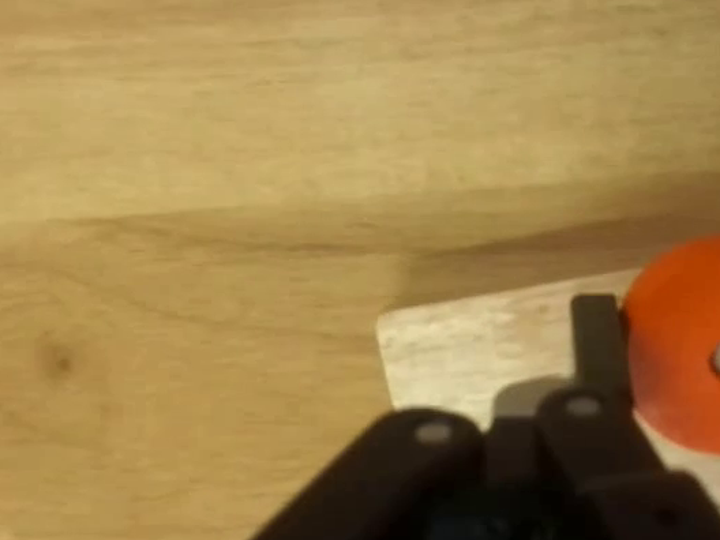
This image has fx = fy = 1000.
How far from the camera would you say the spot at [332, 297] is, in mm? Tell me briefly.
Roughly 217 mm from the viewpoint.

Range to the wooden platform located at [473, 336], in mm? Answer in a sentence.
The camera is 194 mm from the wooden platform located at [473, 336].

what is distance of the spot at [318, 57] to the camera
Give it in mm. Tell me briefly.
Somewhere near 208 mm.

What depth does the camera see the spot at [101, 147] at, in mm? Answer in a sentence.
I'd estimate 232 mm.

